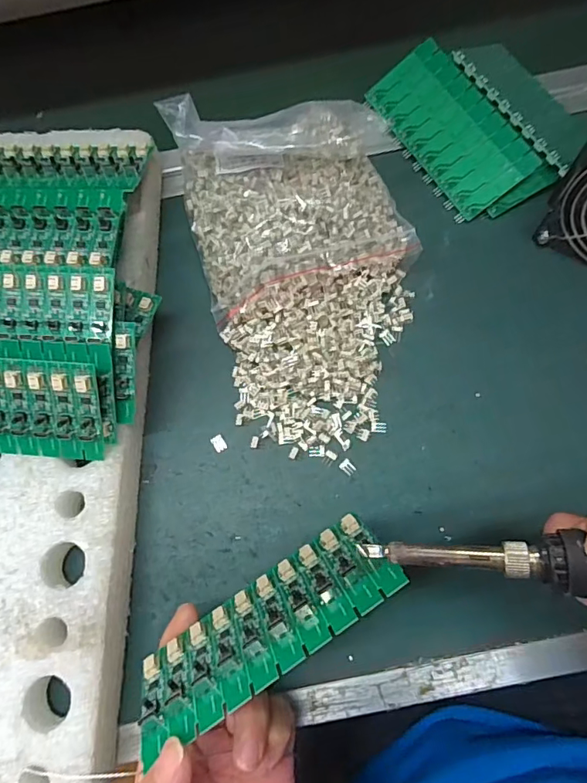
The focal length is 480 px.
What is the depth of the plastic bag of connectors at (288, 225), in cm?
34.0
